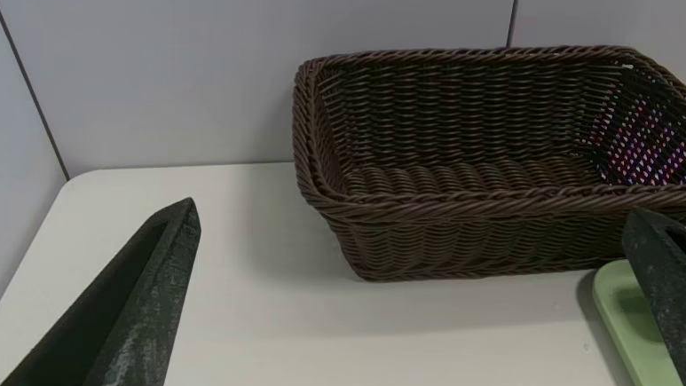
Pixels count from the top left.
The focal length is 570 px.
what depth is the surface at (236, 19) at
I need it in cm.
=> I'd say 46.8 cm.
Give the depth of the surface at (240, 87) relative to the camera. I need it in cm.
=> Approximately 50.3 cm.
Guess how far the surface at (679, 11) is from the lens. I need it in cm.
=> About 47.4 cm from the camera.
From the camera, how far is the surface at (461, 169), in cm?
=> About 51.2 cm.
I wonder if the surface at (526, 279) is further away from the camera than the surface at (355, 126).
=> no
Where along the depth axis is the surface at (177, 173), counting from the camera, in cm?
=> It's about 54.1 cm away.
Roughly how far is the surface at (236, 19) from the surface at (461, 169) in the actual scene, in cm?
=> My estimate is 22.8 cm.
